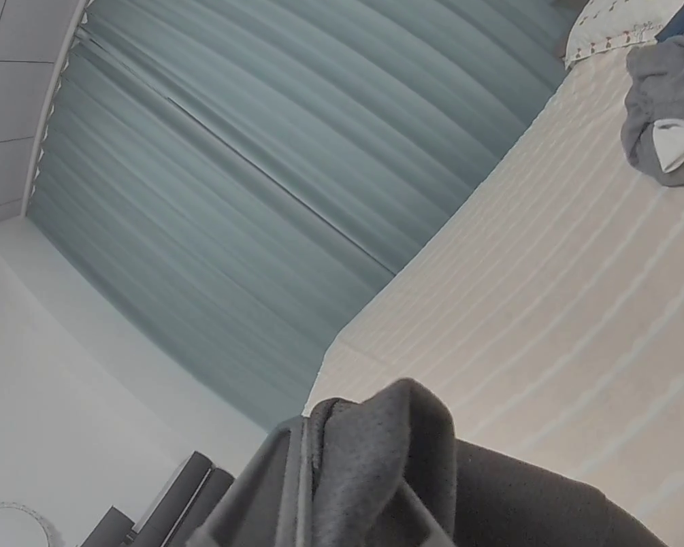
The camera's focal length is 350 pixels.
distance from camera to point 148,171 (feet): 6.3
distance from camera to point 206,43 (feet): 5.1
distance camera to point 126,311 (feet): 7.9
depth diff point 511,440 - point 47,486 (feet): -4.0
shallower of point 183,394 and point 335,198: point 335,198
